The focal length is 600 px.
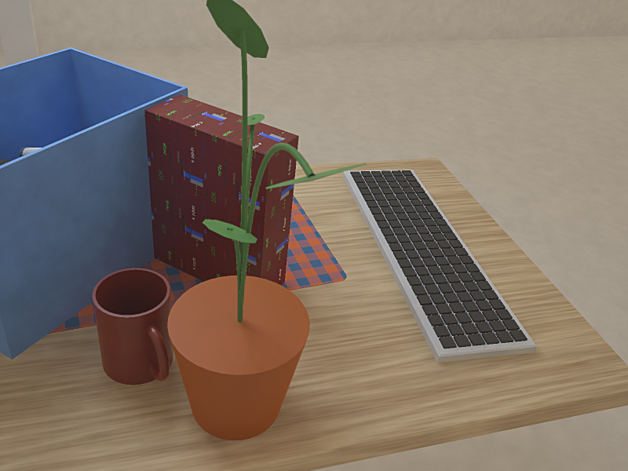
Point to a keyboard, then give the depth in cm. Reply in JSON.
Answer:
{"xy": [436, 269], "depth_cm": 82.4}

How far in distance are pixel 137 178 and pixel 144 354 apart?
0.726 ft

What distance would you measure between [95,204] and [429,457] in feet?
3.338

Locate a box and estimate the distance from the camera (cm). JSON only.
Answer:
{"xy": [212, 189], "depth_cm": 68.9}

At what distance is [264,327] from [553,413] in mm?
361

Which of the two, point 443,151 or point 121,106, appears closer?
point 121,106

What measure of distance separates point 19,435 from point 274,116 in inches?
91.79

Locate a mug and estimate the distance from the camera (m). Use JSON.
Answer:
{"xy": [133, 332], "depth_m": 0.589}

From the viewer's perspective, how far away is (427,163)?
3.668 ft

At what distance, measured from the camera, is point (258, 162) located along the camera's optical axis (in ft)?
2.081

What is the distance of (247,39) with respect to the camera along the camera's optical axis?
0.421 meters

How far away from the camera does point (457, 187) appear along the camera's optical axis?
105.6cm

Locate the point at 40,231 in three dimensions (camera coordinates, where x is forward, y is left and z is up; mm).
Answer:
(612, 281, 4)

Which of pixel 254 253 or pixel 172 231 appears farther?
pixel 172 231

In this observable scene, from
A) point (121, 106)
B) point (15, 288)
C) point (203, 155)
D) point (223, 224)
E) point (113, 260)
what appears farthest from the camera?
point (121, 106)

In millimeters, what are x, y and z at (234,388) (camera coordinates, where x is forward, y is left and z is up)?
(521, 70, -134)

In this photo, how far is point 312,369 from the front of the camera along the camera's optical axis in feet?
2.217

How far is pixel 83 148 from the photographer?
62.2 centimetres

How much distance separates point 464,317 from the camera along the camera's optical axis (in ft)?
2.458

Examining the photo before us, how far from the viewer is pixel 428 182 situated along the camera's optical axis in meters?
1.059
